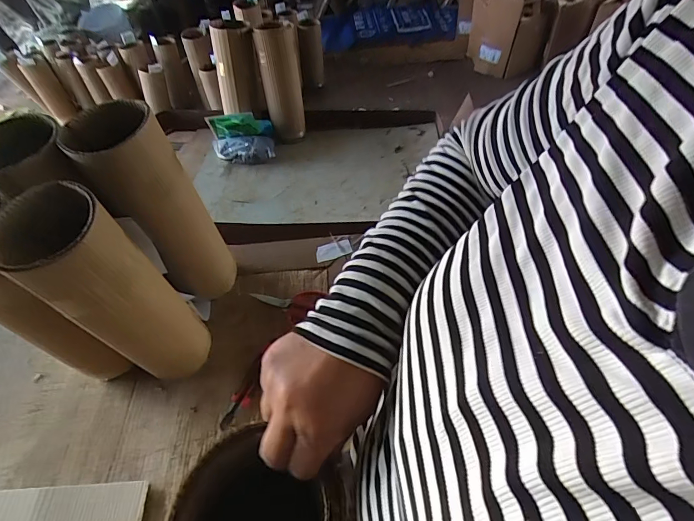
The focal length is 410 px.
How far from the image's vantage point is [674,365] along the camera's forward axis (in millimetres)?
125

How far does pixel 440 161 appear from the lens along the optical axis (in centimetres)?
36.7

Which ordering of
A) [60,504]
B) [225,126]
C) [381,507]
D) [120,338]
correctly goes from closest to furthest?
[381,507] → [120,338] → [60,504] → [225,126]

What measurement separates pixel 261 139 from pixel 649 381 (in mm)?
1512

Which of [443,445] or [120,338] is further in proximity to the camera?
[120,338]

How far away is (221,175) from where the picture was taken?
1.552 m

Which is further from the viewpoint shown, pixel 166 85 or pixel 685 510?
pixel 166 85

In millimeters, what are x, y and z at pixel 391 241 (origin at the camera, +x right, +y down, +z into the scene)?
(36, -15, 325)

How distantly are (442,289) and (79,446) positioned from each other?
76.9 centimetres

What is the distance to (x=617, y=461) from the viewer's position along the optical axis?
0.124 metres

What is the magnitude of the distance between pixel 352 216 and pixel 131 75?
1.884m

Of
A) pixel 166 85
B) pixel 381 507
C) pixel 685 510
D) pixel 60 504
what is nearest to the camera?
pixel 685 510

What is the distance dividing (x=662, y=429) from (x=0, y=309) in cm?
67.7

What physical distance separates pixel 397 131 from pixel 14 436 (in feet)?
4.791

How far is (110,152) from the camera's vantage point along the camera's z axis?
536 millimetres

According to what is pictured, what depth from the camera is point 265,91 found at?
58.48 inches

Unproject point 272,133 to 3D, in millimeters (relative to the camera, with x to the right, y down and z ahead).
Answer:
(-277, -470, 1505)

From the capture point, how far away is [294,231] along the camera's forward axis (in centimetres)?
118.0

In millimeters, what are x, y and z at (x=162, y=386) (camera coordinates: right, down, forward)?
(-344, 235, 757)

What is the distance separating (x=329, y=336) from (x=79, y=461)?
2.191ft

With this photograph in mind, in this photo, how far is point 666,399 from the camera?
0.122m

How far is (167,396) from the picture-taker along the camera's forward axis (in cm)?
74.3

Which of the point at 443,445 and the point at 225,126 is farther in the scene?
the point at 225,126
